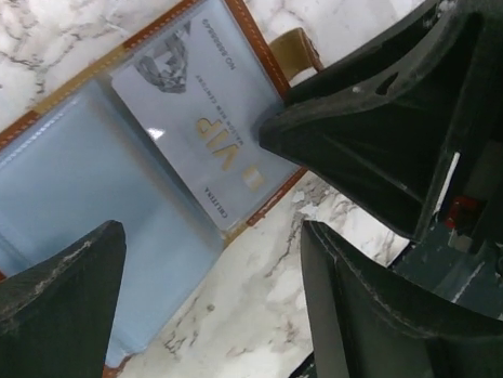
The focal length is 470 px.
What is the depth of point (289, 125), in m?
0.189
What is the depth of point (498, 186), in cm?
13.6
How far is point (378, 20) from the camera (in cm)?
27.5
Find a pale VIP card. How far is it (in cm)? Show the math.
Location: (193, 86)
Opposite edges: (160, 33), (276, 189)
Apparent size = √((276 - 160)² + (189 - 33)²) = 194 px
Physical size ≈ 8.7 cm
Distance from the camera = focal length · physical size / apparent size = 470 · 8.7 / 194 = 21.1 cm
